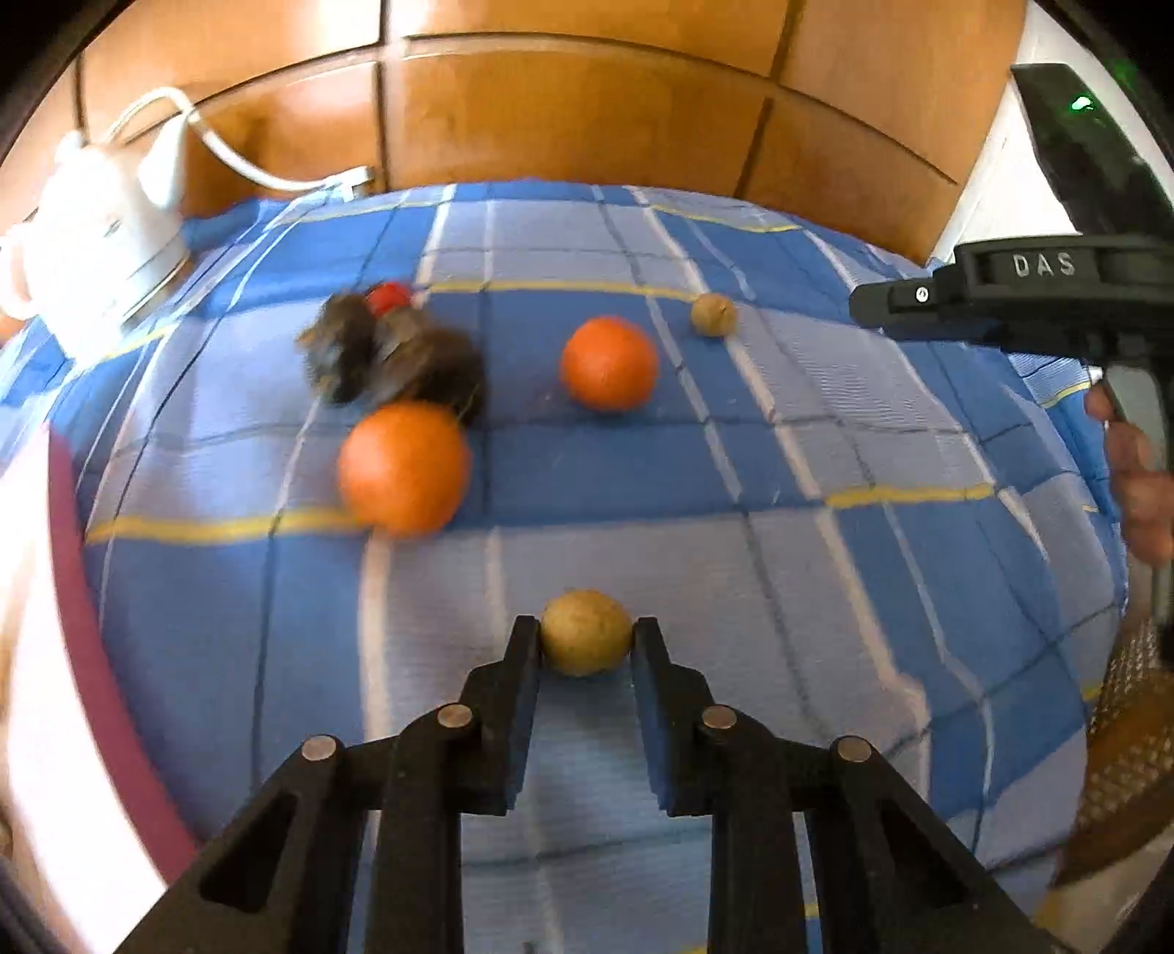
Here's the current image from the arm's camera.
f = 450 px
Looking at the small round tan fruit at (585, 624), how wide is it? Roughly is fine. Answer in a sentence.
It measures about 1 in.
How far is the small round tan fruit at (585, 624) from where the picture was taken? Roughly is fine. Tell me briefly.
Maybe 4 in.
